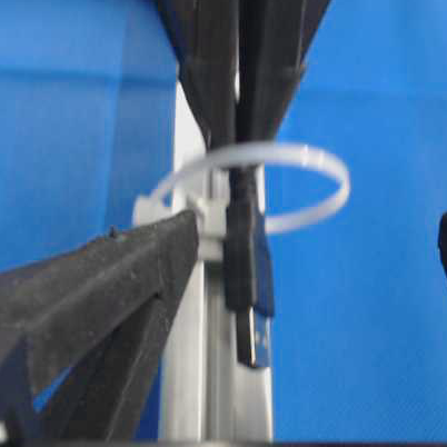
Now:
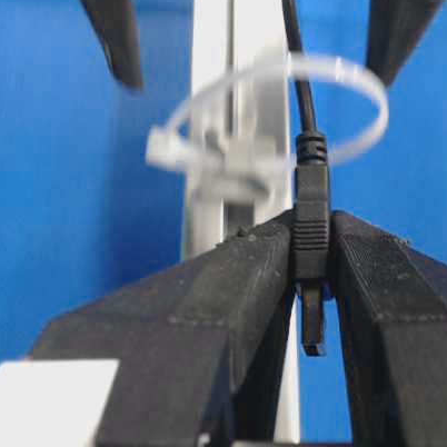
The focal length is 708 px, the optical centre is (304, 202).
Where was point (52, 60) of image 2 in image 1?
[46, 130]
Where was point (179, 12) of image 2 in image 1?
[163, 85]
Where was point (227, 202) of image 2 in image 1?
[205, 260]
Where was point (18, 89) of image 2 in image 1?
[13, 157]
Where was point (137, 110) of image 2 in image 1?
[123, 176]
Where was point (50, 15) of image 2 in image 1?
[44, 89]
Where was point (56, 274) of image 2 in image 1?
hidden
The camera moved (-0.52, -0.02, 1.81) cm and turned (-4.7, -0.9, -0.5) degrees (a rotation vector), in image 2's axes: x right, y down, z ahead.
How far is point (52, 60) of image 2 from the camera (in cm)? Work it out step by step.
Same point in image 1: (46, 130)
Lens distortion: small
Without the rotation = (46, 130) rotated by (4.7, 0.9, 0.5) degrees = (56, 69)
Shift in y = 69 - 60 = 9 px, too small to triangulate
Depth: about 23.0 cm
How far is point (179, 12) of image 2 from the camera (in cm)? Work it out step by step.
Same point in image 1: (163, 85)
Lens distortion: small
Without the rotation = (163, 85) rotated by (4.7, 0.9, 0.5) degrees = (174, 24)
Shift in y = 24 - 12 = 12 px
Pixels from centre = 24 - 202 = -178 px
Depth = (focal length * move down - pixels from centre * move ahead) / shift = (708 * (-0.02) - (-178) * 1.81) / 12 = (-14.16 - (-322.18)) / 12 = 308.02 / 12 = 25.7 cm
